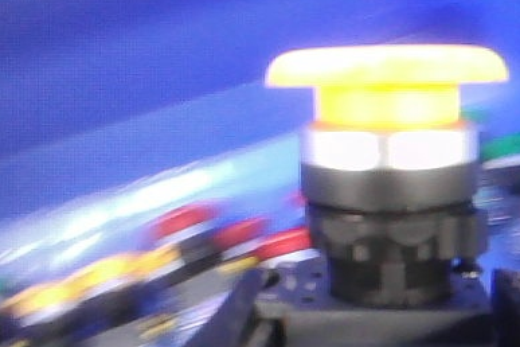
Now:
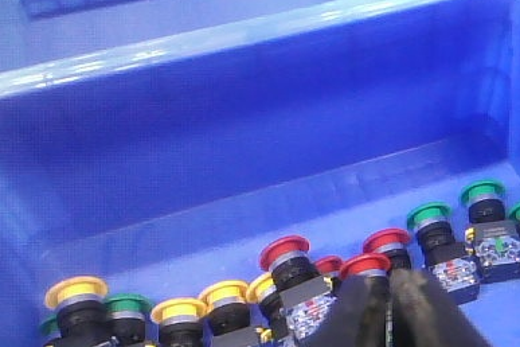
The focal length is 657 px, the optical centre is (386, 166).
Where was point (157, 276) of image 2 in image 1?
[19, 240]
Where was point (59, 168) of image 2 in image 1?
out of view
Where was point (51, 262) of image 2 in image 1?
out of view
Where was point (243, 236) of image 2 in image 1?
[131, 182]
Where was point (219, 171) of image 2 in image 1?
[87, 101]
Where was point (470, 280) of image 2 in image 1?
hidden
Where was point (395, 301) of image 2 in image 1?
on the gripper
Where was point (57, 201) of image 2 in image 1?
out of view
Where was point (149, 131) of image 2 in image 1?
out of view
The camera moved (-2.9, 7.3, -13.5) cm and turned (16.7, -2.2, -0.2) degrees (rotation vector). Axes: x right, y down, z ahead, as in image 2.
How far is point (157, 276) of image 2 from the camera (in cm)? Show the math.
Match in image 1: (19, 240)
Lens distortion: small
Without the rotation = (19, 240) rotated by (-16.7, 2.2, 0.2) degrees = (24, 441)
Parallax in y = 441 - 276 = 165 px
Pixels from centre = 441 - 166 = 275 px
Depth = (focal length * move down - pixels from centre * move ahead) / parallax = (657 * 7.3 - 275 * (-13.5)) / 165 = (4796.1 - (-3712.5)) / 165 = 8508.6 / 165 = 51.6 cm
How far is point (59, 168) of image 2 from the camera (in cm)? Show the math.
Match in image 1: out of view, so can't triangulate
Depth ≈ 47.2 cm
